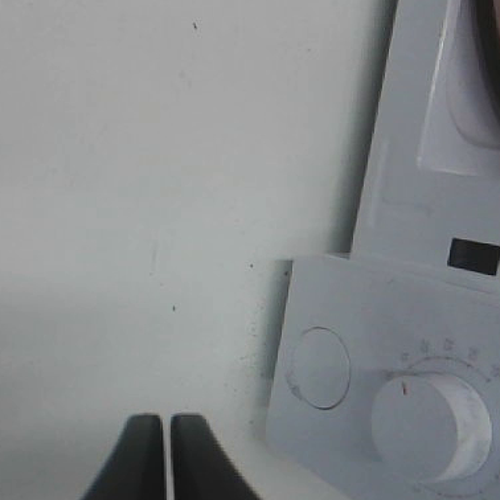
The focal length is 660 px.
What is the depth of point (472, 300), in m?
0.224
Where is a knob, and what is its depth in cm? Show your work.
Pixel: (431, 430)
Endpoints: (431, 372), (431, 484)
Size in the image = 484 − 372 = 112 px
Real size ≈ 3.7 cm
Distance = focal length × real size ÷ size in the image = 660 × 3.7 ÷ 112 = 21.8 cm
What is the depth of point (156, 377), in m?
0.302
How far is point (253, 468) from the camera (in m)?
0.347
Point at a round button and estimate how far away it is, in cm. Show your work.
Pixel: (319, 369)
Endpoints: (311, 406), (330, 330)
Size in the image = √((330 − 311)² + (406 − 330)²) = 78 px
Real size ≈ 3.4 cm
Distance = focal length × real size ÷ size in the image = 660 × 3.4 ÷ 78 = 28.8 cm
